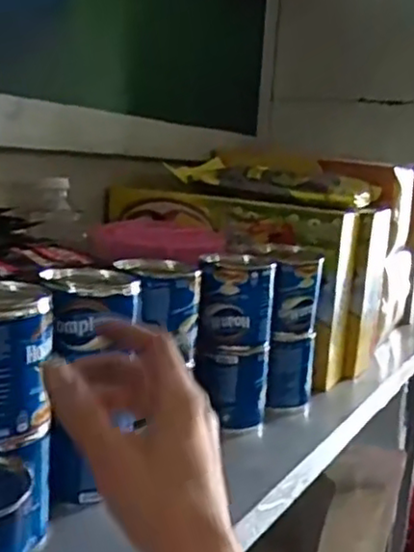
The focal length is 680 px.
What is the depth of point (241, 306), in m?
0.60
